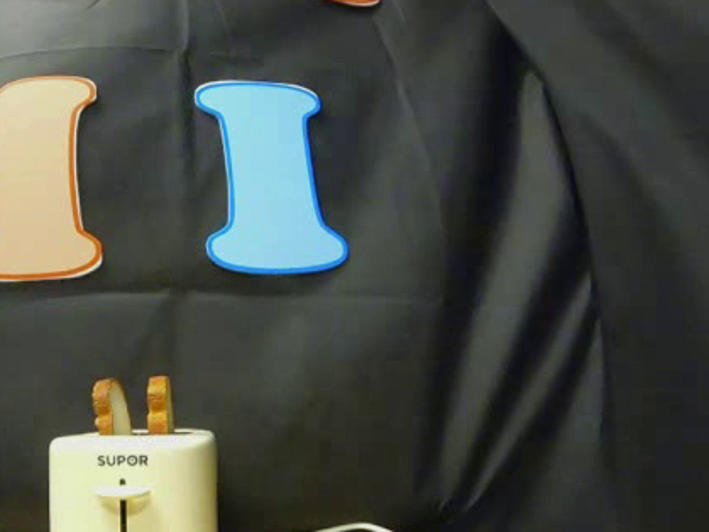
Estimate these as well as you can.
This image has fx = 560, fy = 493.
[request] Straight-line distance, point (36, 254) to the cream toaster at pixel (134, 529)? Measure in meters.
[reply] 0.388
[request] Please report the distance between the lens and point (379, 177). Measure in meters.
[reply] 0.708
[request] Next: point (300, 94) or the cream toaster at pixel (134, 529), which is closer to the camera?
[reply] cream toaster at pixel (134, 529)
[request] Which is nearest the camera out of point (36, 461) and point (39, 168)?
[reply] point (36, 461)
